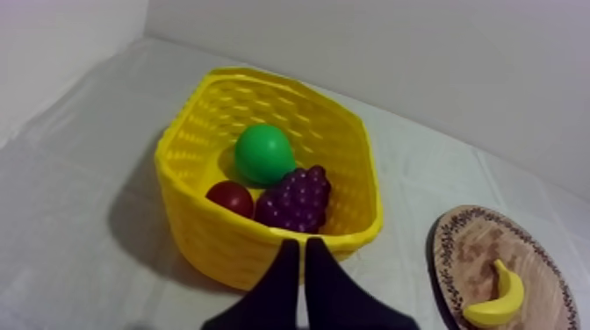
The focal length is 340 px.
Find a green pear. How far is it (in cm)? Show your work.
Pixel: (263, 154)
Edge pixels: (235, 163), (290, 145)
Size in the image = √((290 - 235)² + (163 - 145)²) = 58 px
Physical size ≈ 6.3 cm
Depth = focal length × physical size / size in the image = 340 × 6.3 / 58 = 36.9 cm
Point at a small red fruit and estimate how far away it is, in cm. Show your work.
Pixel: (230, 197)
Edge pixels: (213, 186), (253, 206)
Size in the image = √((253 - 213)² + (206 - 186)²) = 45 px
Physical size ≈ 4.2 cm
Depth = focal length × physical size / size in the image = 340 × 4.2 / 45 = 31.7 cm
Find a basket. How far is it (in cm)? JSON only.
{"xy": [219, 237], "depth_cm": 23.2}
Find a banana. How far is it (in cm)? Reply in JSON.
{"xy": [508, 303], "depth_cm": 30.6}
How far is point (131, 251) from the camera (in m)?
0.288
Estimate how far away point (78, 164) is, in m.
0.350
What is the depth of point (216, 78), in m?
0.356
